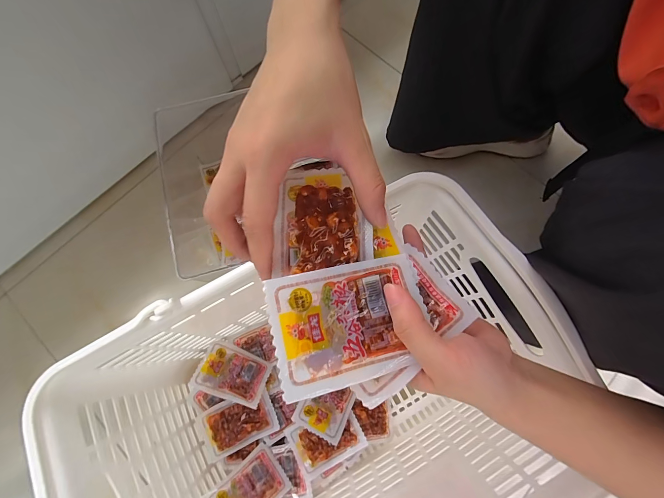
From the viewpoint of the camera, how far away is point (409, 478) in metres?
0.360

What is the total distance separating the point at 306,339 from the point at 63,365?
0.238m

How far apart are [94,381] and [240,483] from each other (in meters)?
0.216

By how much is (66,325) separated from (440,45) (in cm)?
68.5

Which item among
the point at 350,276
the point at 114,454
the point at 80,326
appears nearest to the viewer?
the point at 350,276

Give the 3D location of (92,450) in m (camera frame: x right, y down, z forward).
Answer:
(-0.221, 0.185, 0.284)

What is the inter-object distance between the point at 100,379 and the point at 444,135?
53.9cm

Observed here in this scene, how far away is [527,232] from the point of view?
49.6cm

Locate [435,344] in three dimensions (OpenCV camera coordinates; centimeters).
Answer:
(5.7, 5.2, 16.9)

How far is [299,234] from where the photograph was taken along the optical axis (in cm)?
19.7

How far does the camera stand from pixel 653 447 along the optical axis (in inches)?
7.46

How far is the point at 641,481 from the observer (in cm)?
18.7

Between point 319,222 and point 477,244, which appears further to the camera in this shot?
point 477,244

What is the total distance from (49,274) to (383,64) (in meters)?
0.700

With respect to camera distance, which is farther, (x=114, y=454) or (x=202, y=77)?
(x=202, y=77)

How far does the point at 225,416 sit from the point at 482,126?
1.802ft

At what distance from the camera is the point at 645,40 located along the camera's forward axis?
0.637 feet

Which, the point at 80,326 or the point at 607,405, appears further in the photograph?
the point at 80,326

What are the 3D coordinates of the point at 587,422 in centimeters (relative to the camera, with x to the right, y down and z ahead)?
(15.9, 10.8, 19.2)

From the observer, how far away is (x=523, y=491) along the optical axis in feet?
0.890

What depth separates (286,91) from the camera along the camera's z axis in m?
0.164

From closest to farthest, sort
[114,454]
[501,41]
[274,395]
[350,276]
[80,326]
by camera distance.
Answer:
[350,276] → [501,41] → [114,454] → [274,395] → [80,326]

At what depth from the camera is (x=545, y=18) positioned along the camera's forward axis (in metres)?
0.233
